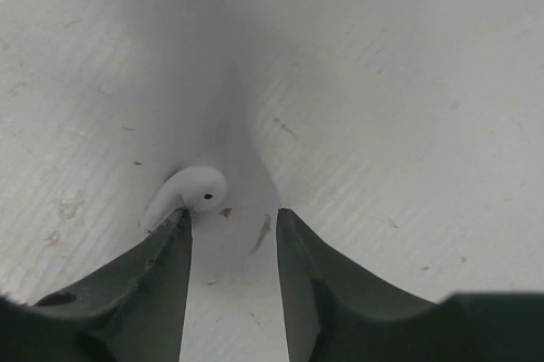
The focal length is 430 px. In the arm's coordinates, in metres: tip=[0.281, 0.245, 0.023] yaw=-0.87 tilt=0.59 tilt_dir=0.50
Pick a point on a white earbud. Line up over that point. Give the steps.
White earbud: pixel (196, 189)
Where the gripper would land: (232, 211)
Offset right in the image ~ -0.012 m
Offset up in the image ~ 0.009 m
Image right, in the arm's axes = (cos(yaw), sin(yaw)) = (cos(-0.87), sin(-0.87)) = (0.645, -0.764)
Image up, in the arm's axes = (-sin(yaw), cos(yaw)) = (0.764, 0.645)
Move = offset right * image right + offset up * image up = -0.012 * (0.645, -0.764) + 0.009 * (0.764, 0.645) = (-0.001, 0.015) m
New position = tip + move = (0.281, 0.245) + (-0.001, 0.015) = (0.280, 0.260) m
Length of the move = sqrt((-0.001)**2 + 0.015**2) = 0.015 m
Already lined up (within 0.02 m)? 0.015 < 0.02, so yes
